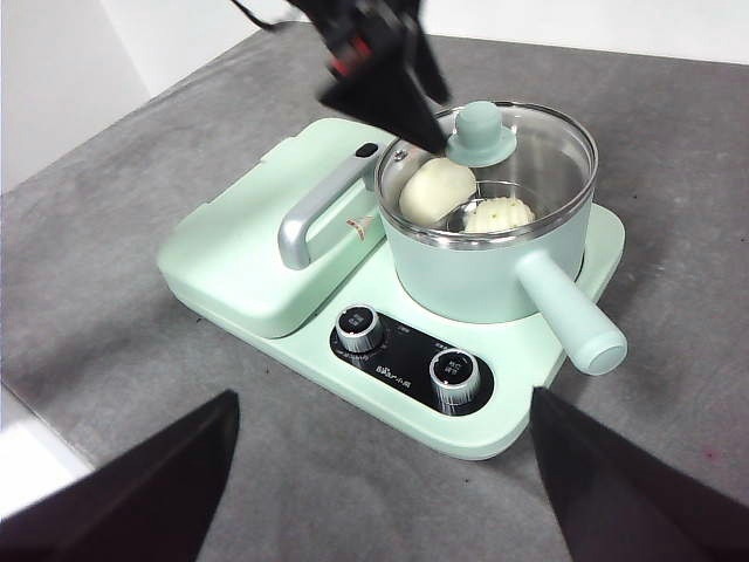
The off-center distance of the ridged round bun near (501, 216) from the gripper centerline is 3.3 inches right.
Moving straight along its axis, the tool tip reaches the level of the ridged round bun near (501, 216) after 10.4 inches.
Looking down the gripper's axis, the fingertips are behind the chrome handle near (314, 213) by 12.0 inches.
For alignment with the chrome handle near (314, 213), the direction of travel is left.
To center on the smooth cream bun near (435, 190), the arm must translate right.
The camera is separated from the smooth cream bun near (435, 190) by 16.2 inches.
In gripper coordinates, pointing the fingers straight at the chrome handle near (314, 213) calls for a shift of 2.2 inches left and 1.2 inches down.
